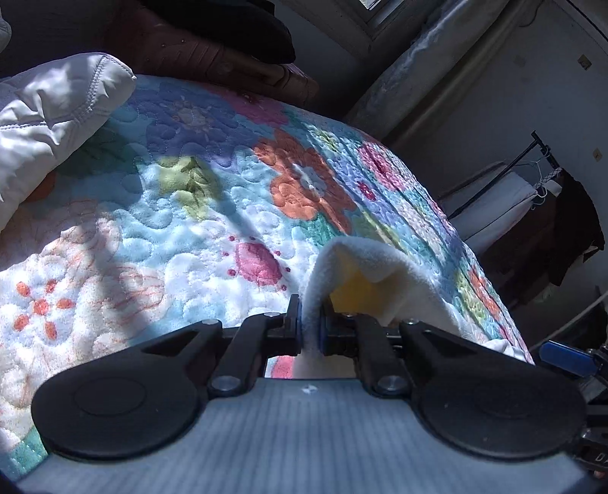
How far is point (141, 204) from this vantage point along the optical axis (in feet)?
0.615

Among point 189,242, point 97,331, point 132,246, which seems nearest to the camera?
point 97,331

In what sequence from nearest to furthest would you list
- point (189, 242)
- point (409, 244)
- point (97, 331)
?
point (97, 331) < point (189, 242) < point (409, 244)

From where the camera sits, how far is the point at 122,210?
0.173 metres

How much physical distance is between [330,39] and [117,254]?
3.092ft

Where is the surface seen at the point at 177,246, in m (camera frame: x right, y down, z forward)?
(-0.092, 0.009, 0.187)

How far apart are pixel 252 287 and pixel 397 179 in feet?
1.936

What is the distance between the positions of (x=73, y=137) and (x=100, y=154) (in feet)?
0.130

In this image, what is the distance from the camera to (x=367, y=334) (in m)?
0.084

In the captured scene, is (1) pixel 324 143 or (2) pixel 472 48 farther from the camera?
(2) pixel 472 48

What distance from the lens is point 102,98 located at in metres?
0.152

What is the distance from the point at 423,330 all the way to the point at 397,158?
0.822m

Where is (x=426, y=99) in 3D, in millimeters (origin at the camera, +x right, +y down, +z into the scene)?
(499, -561, 1005)

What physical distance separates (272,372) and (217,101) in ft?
1.056

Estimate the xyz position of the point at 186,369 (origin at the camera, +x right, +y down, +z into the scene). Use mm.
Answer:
(-31, 35, 63)

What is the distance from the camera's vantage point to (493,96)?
1.038 meters

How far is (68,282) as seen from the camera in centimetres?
11.8

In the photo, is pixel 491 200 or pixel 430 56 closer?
pixel 430 56

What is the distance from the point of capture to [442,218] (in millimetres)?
788

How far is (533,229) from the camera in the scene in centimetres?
87.0

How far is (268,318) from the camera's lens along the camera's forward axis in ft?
0.332

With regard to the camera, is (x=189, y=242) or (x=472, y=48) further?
(x=472, y=48)

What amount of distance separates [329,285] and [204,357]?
0.061m
